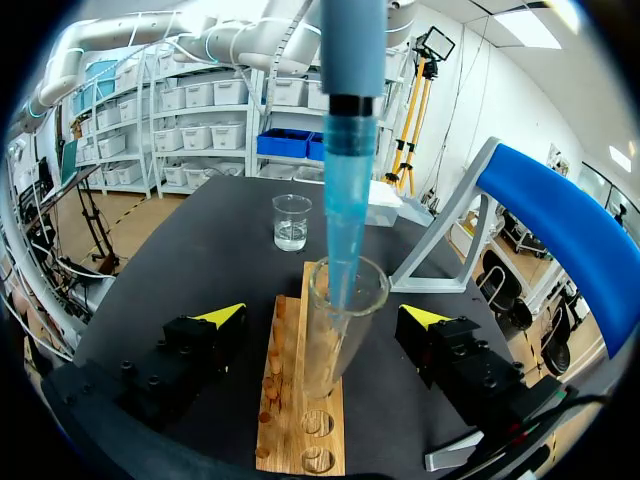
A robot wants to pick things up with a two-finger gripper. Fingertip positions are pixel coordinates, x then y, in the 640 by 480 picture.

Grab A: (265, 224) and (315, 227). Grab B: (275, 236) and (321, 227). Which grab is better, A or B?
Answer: A

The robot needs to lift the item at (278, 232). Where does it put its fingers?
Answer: [[266, 217], [315, 220]]

